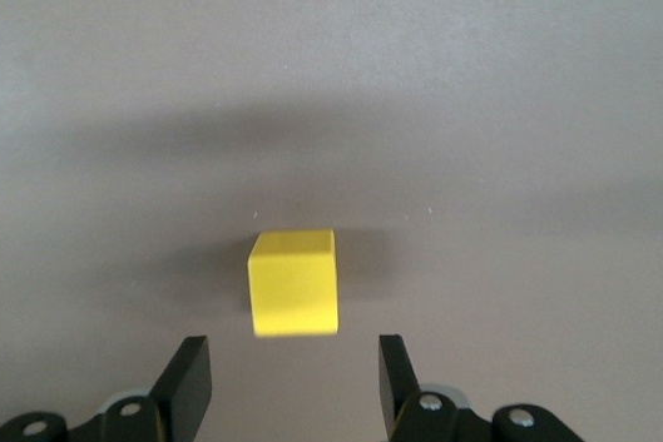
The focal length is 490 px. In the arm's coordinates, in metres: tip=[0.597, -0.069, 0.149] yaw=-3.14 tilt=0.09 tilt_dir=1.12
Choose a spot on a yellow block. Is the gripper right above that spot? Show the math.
Yellow block: at (292, 262)
Going straight down, the gripper lands at: (313, 241)
Offset right in the image ≈ -0.011 m
Offset up in the image ≈ -0.007 m
Image right, in the arm's axes = (cos(yaw), sin(yaw)) = (cos(-3.14), sin(-3.14)) = (-1.000, -0.002)
Image up, in the arm's axes = (-sin(yaw), cos(yaw)) = (0.002, -1.000)
Move = offset right × image right + offset up × image up = -0.011 × (-1.000, -0.002) + (-0.007) × (0.002, -1.000) = (0.011, 0.007) m
Goal = tip + move = (0.597, -0.069) + (0.011, 0.007) = (0.608, -0.062) m
Distance to move = √(0.011² + 0.007²) = 0.013 m
Lined up (within 0.02 m)? 0.013 < 0.02, so yes
